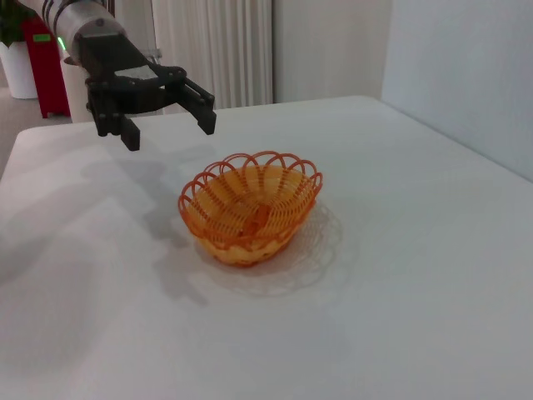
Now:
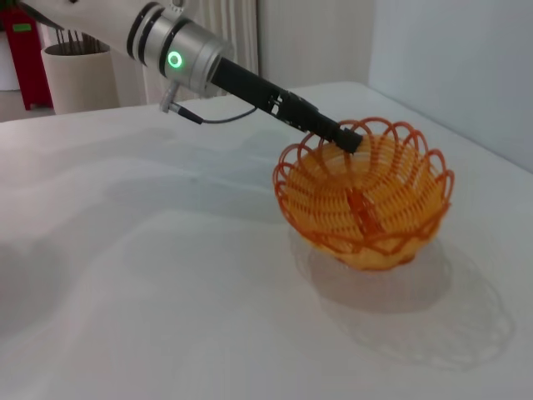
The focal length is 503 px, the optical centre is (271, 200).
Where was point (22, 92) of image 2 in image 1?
[39, 100]
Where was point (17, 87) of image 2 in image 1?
[35, 96]
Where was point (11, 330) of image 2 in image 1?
[45, 320]
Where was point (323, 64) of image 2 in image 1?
[336, 78]
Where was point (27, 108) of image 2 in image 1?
[44, 116]
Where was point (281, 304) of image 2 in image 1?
[297, 302]
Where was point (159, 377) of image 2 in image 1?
[184, 365]
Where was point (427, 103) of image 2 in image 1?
[438, 117]
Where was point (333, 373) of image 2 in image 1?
[347, 366]
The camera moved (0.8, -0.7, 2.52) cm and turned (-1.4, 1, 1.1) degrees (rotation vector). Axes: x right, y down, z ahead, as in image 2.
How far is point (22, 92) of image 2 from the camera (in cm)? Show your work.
In image 1: (39, 100)
Lens distortion: small
With the camera's turn undone = (39, 100) rotated by (1.4, -1, -1.1) degrees = (25, 91)
Shift in x = 25 - 22 = 3 px, too small to triangulate
Estimated depth ≈ 270.8 cm
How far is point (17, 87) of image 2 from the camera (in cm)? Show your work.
In image 1: (35, 96)
Lens distortion: small
With the camera's turn undone = (35, 96) rotated by (1.4, -1, -1.1) degrees = (21, 87)
Shift in x = 21 - 17 = 4 px, too small to triangulate
Estimated depth ≈ 284.1 cm
